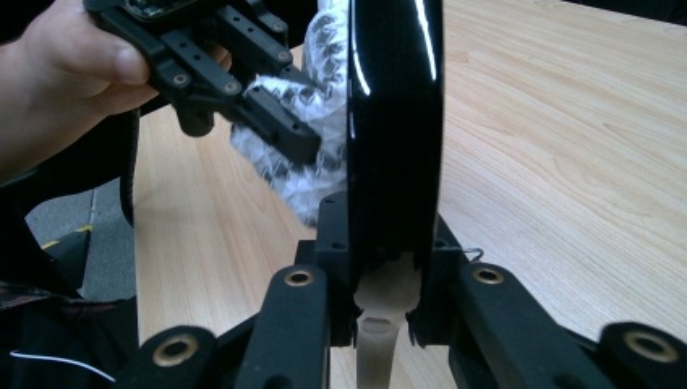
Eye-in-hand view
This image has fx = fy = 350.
how far behind the spot at pixel (519, 248), depth-wise, is the spot at pixel (85, 237) (cm)? No need to be exact. Answer in a sentence.

Relative to the camera, the spot at pixel (85, 237) is deeper than the spot at pixel (519, 248) by 114 centimeters.

I'm wondering how far the spot at pixel (342, 371) is from the spot at pixel (310, 193). Use cm. No need to be exact. Answer in a sentence.

Between the spot at pixel (310, 193) and the spot at pixel (342, 371), the distance is 11 centimeters.

How far is it from the spot at pixel (678, 125) over to the spot at pixel (519, 248) (cm)? No need to be exact. Answer in a sentence.

The direct distance between the spot at pixel (678, 125) and the spot at pixel (519, 248) works out to 18 centimeters.

Depth-wise, which is further back, the spot at pixel (678, 125) or the spot at pixel (375, 263)? Answer in a sentence.

Of the spot at pixel (678, 125) and the spot at pixel (375, 263), the one sitting further away is the spot at pixel (678, 125).

When you look at this picture and think about how far things are from the camera, which would you say is nearer, the spot at pixel (342, 371) or the spot at pixel (310, 193)? Answer in a sentence.

In the comparison between the spot at pixel (342, 371) and the spot at pixel (310, 193), the closer to the camera is the spot at pixel (310, 193).

How far apart, point to point, are the spot at pixel (375, 263) and the spot at pixel (85, 237) (cm)? No need to be exact. Answer in a sentence.

The spot at pixel (375, 263) and the spot at pixel (85, 237) are 168 centimeters apart.

Give me the depth of the spot at pixel (269, 329). Use cm. No need to be exact. Answer in a sentence.

The z-distance from the camera to the spot at pixel (269, 329) is 6 centimeters.

